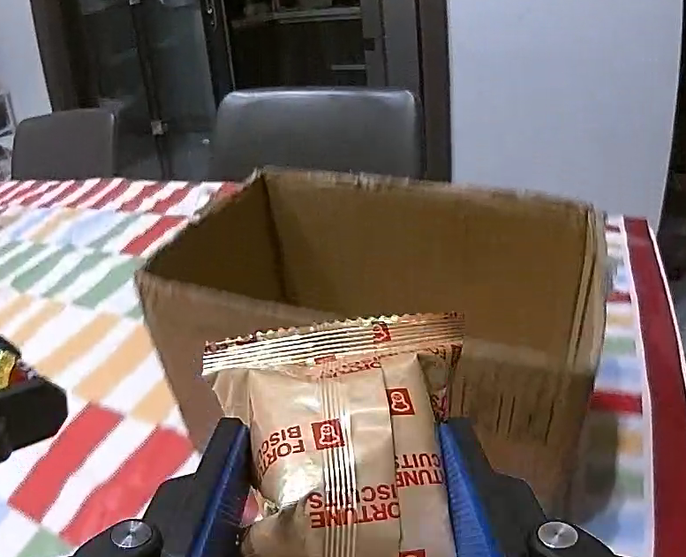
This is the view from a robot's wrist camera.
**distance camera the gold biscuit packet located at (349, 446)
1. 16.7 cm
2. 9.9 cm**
2

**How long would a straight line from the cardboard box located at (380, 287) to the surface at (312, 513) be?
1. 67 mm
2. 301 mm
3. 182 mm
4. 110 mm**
2

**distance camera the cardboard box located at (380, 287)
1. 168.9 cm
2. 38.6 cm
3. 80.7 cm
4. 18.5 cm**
2

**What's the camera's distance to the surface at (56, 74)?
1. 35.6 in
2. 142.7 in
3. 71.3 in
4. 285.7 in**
3

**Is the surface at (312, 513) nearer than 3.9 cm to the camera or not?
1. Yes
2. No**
2

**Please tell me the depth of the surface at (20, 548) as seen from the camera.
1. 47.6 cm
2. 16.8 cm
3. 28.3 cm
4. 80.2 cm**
3

